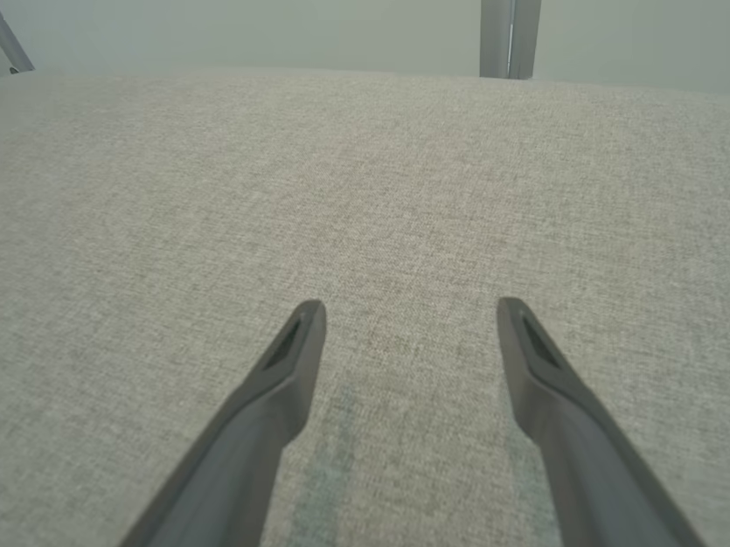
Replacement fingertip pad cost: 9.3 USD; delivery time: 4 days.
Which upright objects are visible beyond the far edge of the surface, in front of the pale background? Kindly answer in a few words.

Grey metal posts

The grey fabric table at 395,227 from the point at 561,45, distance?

19.0 inches

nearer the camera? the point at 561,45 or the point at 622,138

the point at 622,138

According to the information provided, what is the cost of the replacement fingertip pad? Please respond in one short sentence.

The replacement fingertip pad costs 9.3 USD.

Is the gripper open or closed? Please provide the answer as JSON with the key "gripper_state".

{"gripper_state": "open"}

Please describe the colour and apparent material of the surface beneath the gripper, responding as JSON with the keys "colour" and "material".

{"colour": "grey", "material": "woven fabric"}

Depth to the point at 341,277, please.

6.1 inches

